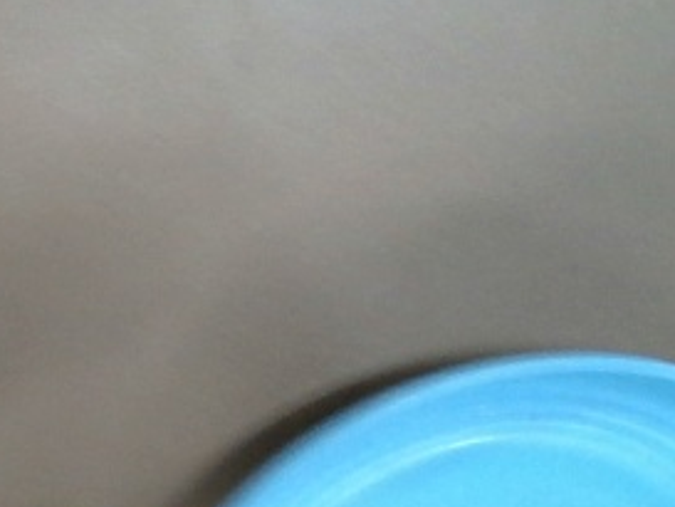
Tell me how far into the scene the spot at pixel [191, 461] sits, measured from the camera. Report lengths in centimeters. 22.2 cm
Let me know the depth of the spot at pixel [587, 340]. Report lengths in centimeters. 24.4 cm
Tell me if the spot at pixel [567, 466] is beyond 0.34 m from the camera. No
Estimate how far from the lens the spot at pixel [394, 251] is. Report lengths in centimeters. 22.8 cm
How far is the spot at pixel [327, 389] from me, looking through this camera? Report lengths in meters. 0.229 m
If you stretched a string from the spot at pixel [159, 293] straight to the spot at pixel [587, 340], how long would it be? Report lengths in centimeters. 10.5 cm
